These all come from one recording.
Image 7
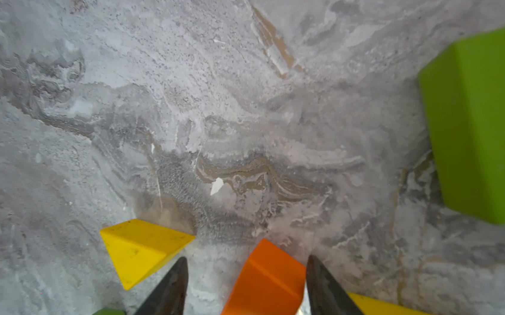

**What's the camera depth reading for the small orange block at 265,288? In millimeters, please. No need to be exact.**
89 millimeters.

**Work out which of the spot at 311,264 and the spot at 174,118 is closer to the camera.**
It looks like the spot at 311,264 is nearer.

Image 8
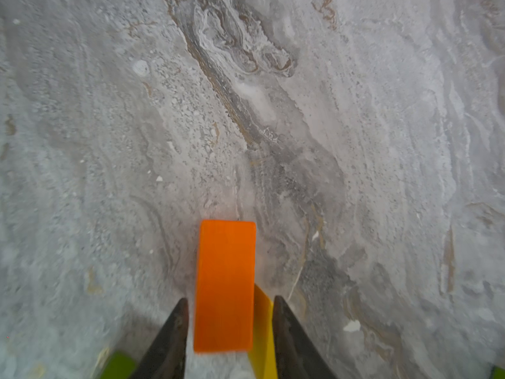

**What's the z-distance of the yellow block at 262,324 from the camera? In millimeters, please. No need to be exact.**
That's 109 millimeters.

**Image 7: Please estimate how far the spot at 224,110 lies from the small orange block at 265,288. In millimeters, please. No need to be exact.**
Estimated: 99 millimeters.

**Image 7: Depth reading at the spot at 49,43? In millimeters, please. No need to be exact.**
About 208 millimeters.

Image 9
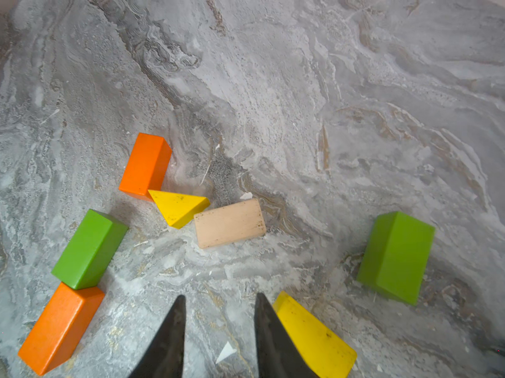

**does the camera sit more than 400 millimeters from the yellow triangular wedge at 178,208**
No

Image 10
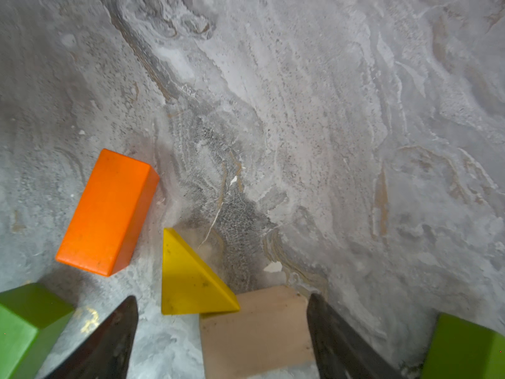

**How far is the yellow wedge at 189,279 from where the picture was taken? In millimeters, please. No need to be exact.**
106 millimeters or so.

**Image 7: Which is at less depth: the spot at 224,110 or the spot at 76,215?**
Should be the spot at 224,110.

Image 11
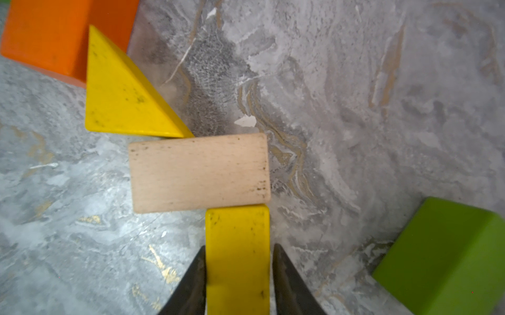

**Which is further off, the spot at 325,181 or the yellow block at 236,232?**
It would be the spot at 325,181.

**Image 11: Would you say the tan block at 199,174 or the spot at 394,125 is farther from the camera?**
the spot at 394,125

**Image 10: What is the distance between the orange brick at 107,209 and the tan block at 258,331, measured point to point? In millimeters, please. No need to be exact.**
Best guess: 98 millimeters.

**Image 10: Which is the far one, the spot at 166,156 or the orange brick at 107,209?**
the spot at 166,156

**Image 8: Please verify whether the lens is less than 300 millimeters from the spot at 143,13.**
Yes

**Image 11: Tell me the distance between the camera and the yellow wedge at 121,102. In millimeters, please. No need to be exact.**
Around 74 millimeters.

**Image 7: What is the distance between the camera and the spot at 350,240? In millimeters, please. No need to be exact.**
108 millimeters.

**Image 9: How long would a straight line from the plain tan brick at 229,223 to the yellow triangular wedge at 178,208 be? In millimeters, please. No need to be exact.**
My estimate is 48 millimeters.

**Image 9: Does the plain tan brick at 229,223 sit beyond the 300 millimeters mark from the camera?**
No

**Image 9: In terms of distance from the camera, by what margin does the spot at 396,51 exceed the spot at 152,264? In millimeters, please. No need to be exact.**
Roughly 80 millimeters farther from the camera.

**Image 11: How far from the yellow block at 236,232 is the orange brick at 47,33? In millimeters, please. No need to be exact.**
108 millimeters

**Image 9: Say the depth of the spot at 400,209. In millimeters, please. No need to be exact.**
Around 225 millimeters.

